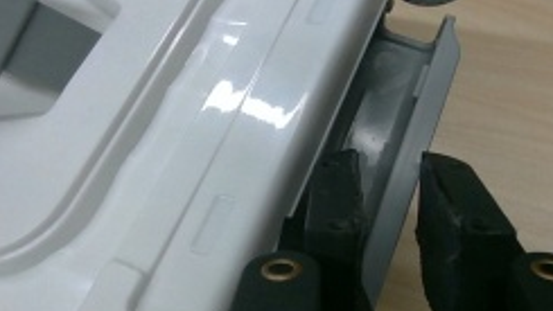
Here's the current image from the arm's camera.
[request] Please tell me the depth of the surface at (411, 269) as seen from the camera. Reply in plain English.
[reply] 20.1 centimeters from the camera.
[request] the surface at (262, 309) vs the surface at (285, 145), which is further away
Reply in plain English.
[reply] The surface at (285, 145), I'd say.
[request] Tell me if the surface at (57, 91) is beyond 10 centimeters from the camera. Yes or no?
[reply] yes
[request] Quick one: depth of the surface at (380, 167)? Reply in plain English.
[reply] I'd say 13.6 centimeters.
[request] Which one is farther, camera-wise: the surface at (287, 138) or the surface at (125, 52)? Reply in plain English.
[reply] That would be the surface at (125, 52).
[request] What distance is there between the surface at (411, 269) and the surface at (285, 145)? Reply in plain English.
[reply] approx 12.3 centimeters
[request] I need the actual distance from the surface at (125, 52) to the surface at (57, 91), not the on-screen one. Reply in plain English.
[reply] Roughly 2.9 centimeters in a straight line.
